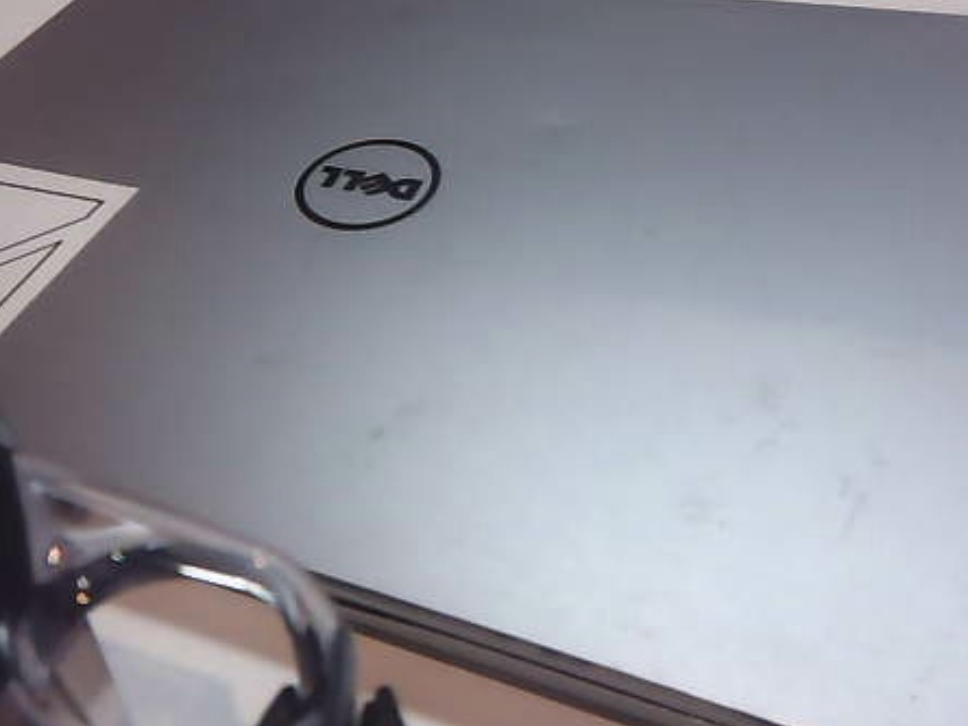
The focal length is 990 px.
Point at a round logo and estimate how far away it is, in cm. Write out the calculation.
Location: (367, 184)
Edges: (297, 185), (437, 185)
Size in pixels = 437 − 297 = 140 px
Real size ≈ 3.9 cm
Distance = focal length × real size / size in pixels = 990 × 3.9 / 140 = 27.6 cm
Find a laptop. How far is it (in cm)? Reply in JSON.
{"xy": [596, 323], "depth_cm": 22.2}
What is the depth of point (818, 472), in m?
0.188
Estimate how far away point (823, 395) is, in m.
0.200
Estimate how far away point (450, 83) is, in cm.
30.0
